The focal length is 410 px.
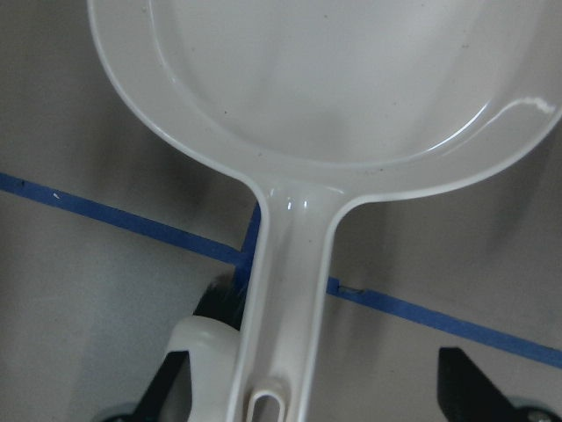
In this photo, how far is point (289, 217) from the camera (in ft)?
0.554

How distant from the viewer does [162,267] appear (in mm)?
233

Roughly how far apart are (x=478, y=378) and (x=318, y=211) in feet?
0.279

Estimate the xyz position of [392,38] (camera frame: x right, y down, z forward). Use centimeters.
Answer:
(5.7, -9.0, 21.1)

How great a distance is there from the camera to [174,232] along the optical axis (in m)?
0.230

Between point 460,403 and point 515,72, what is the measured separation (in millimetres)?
170

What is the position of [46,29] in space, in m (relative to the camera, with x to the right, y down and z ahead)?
(-0.129, -0.100, 0.222)

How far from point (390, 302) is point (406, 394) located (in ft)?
0.181

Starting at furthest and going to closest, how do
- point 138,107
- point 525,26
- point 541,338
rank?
point 541,338 > point 525,26 > point 138,107

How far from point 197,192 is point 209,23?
9.0 cm

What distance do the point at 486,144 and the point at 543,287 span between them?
0.087 meters

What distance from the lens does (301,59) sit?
215 millimetres

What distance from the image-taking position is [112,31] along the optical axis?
180 millimetres

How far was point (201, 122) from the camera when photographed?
0.696 feet

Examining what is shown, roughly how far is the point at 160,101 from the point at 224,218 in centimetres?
7.1

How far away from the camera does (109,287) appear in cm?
23.7

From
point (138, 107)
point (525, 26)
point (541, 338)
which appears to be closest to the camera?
point (138, 107)

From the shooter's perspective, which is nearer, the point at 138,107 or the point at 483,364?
the point at 138,107

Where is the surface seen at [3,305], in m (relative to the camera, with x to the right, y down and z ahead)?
(-0.166, 0.055, 0.242)

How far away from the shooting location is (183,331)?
0.194 metres

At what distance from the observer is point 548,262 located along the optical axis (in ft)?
0.724

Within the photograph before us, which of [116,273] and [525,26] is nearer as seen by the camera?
[525,26]

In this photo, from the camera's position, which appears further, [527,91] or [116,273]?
[116,273]
